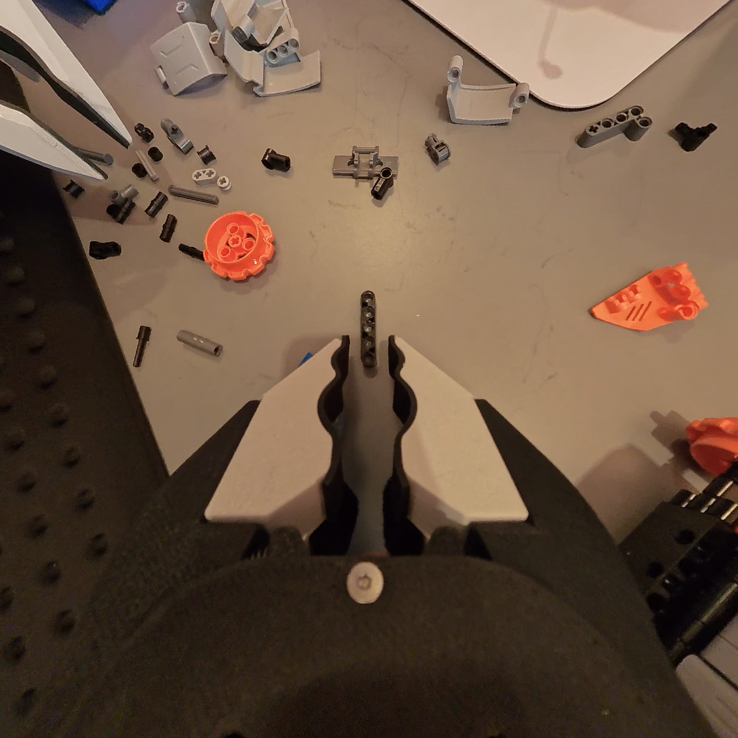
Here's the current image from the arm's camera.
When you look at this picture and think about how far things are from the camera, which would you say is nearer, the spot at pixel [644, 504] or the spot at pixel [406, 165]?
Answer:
The spot at pixel [644, 504]
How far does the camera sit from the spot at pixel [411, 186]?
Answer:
About 17.8 cm
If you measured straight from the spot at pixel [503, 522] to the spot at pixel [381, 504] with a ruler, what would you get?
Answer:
About 9.4 cm
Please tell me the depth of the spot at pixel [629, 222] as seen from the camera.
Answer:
About 16.0 cm
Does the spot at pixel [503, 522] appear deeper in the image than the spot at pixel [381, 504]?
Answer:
No
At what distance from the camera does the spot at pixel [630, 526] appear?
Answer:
About 13.5 cm
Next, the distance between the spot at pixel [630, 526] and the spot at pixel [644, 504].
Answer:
About 1.2 cm
